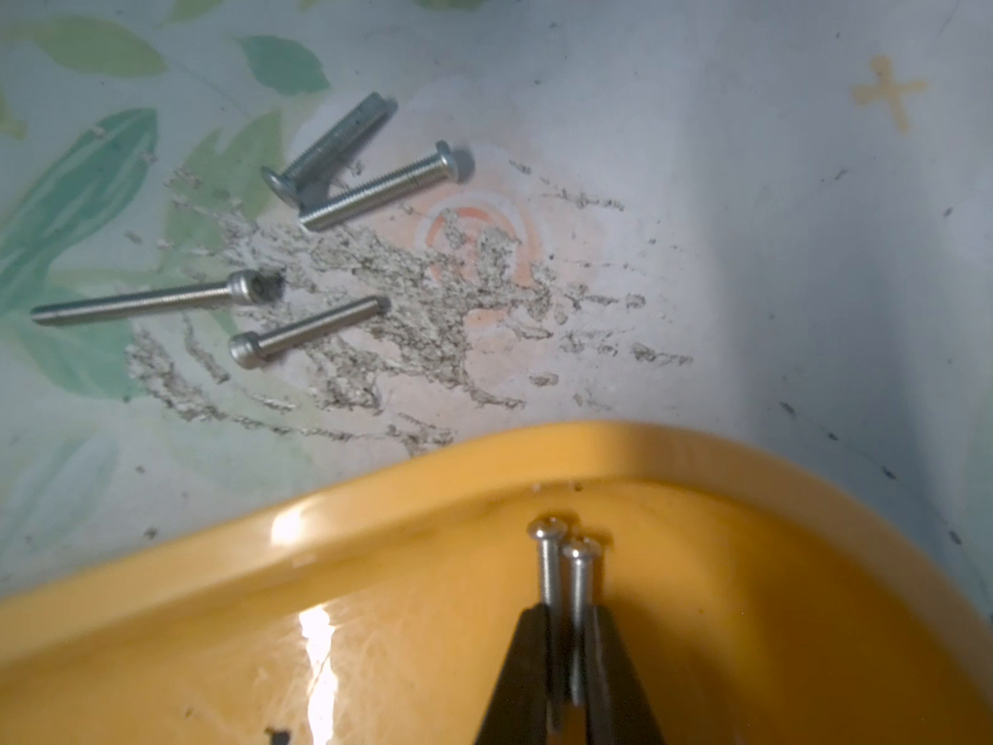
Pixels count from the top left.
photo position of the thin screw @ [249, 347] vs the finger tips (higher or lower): Higher
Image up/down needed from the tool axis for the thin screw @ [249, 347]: Up
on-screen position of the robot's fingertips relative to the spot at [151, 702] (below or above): Above
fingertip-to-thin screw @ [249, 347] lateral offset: 3.0 in to the left
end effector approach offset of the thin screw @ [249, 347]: 1.3 in
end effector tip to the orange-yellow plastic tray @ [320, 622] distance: 2.2 in
